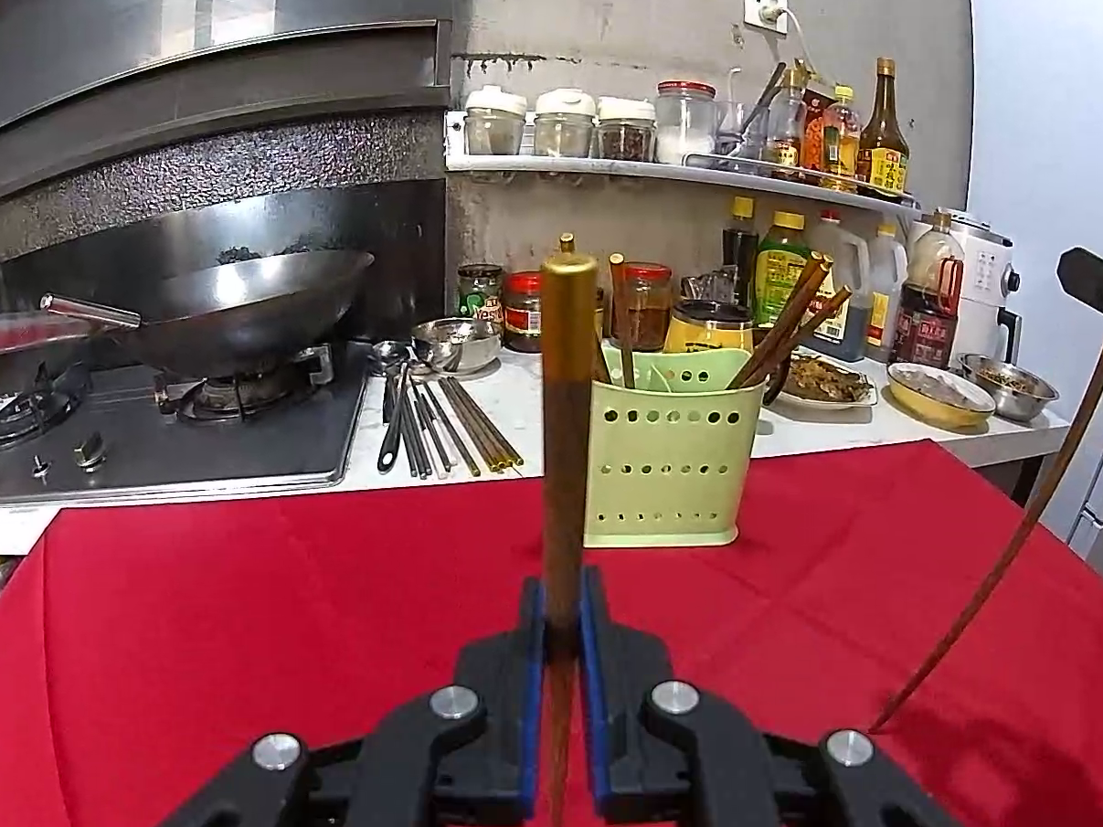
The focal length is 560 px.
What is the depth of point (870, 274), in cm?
85.1
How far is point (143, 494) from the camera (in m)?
0.438
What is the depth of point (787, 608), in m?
0.356
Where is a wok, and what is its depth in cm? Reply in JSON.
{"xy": [243, 317], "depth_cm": 46.6}
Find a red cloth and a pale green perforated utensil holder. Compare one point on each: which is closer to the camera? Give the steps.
Red cloth: at (146, 642), depth ≈ 28.8 cm
Pale green perforated utensil holder: at (670, 440), depth ≈ 37.7 cm
Compare the depths: 28.8 < 37.7
Closer: red cloth
